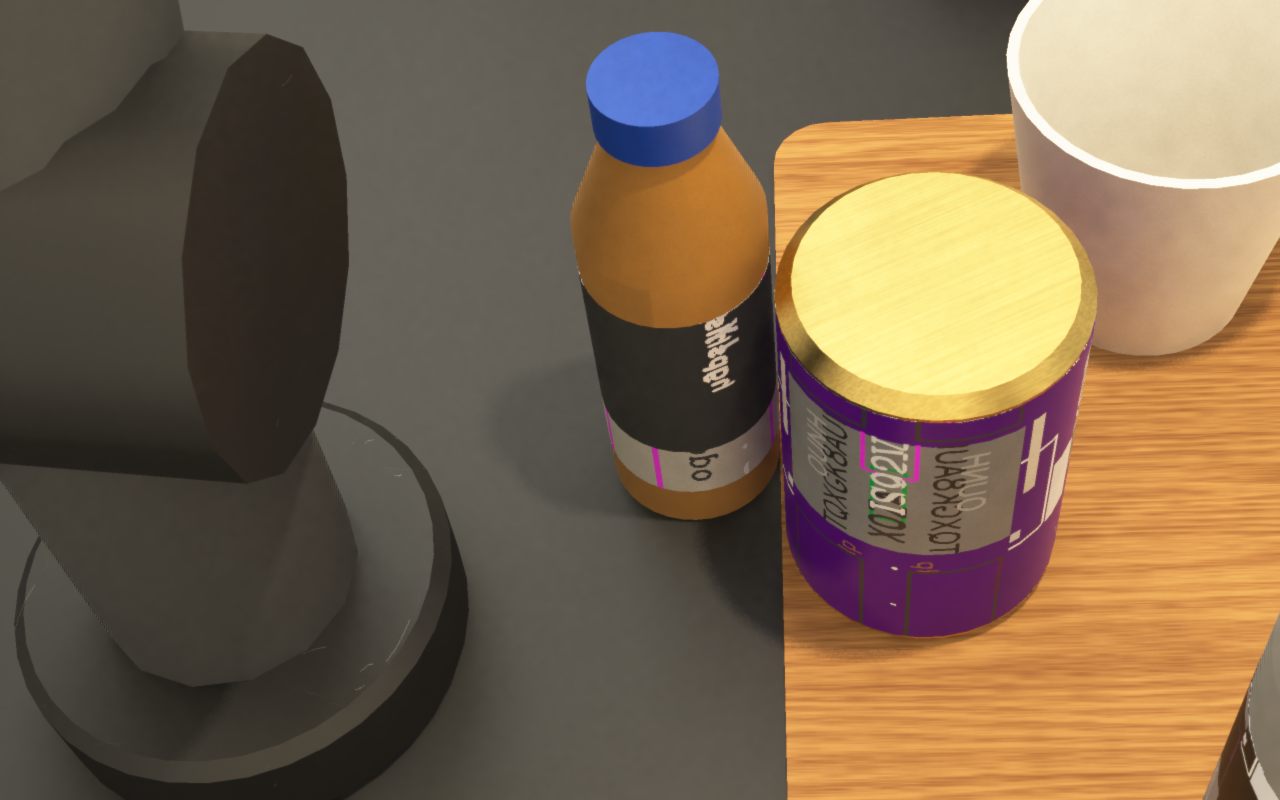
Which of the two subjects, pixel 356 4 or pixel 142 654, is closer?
pixel 142 654

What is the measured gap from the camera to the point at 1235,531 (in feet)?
1.608

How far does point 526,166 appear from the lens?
596 mm

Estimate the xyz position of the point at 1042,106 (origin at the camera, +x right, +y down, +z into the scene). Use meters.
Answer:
(0.116, -0.085, 0.516)

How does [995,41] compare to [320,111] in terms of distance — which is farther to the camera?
[995,41]

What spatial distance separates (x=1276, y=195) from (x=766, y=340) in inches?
5.36

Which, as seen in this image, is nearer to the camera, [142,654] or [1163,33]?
[142,654]

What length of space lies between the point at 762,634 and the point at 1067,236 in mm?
141

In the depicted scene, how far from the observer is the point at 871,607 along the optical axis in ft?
1.538

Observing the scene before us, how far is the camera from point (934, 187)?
427 millimetres

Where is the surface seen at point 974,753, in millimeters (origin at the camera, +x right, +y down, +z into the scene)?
(86, 91, 460)

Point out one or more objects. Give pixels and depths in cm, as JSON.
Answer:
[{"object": "can", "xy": [929, 397], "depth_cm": 39.3}, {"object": "cup", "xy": [1159, 122], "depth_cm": 53.8}]

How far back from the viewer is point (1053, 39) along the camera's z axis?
0.505 metres

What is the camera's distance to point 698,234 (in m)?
0.417

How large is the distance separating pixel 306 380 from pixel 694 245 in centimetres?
9.7

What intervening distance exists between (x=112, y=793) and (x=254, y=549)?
106 millimetres

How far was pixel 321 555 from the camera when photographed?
0.444 meters

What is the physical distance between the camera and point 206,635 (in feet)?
1.422
